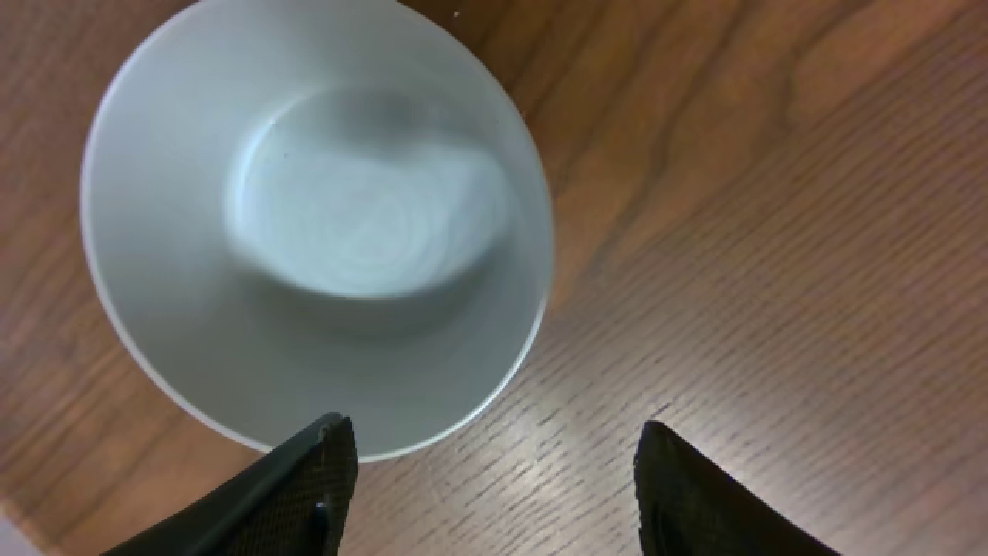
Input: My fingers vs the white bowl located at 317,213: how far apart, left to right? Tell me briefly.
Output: That's 5.8 centimetres left.
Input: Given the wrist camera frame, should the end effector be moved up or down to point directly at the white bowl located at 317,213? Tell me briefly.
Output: Head up to aim at the white bowl located at 317,213.
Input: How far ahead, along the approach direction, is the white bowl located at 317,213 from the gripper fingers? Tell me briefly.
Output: I'd say 9.0 centimetres.
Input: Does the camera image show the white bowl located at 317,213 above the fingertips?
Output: Yes.
